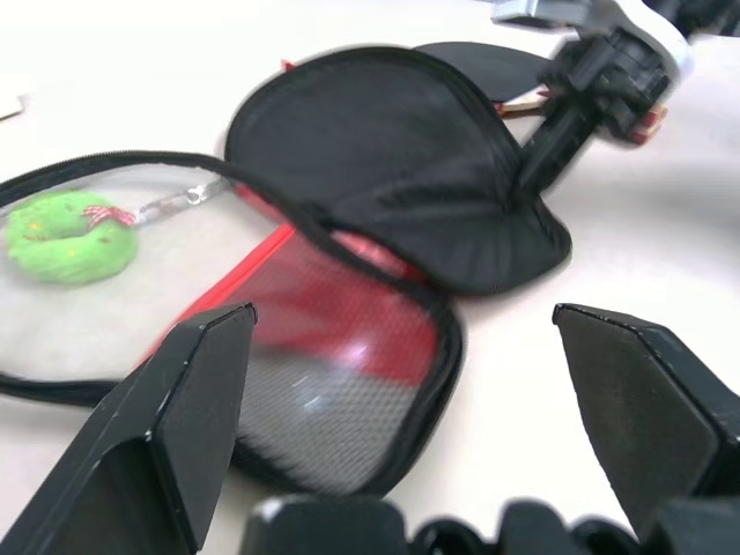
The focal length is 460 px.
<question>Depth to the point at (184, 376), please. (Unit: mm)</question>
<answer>~66 millimeters</answer>
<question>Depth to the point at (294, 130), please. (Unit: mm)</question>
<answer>~322 millimeters</answer>
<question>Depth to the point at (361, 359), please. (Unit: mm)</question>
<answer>~216 millimeters</answer>
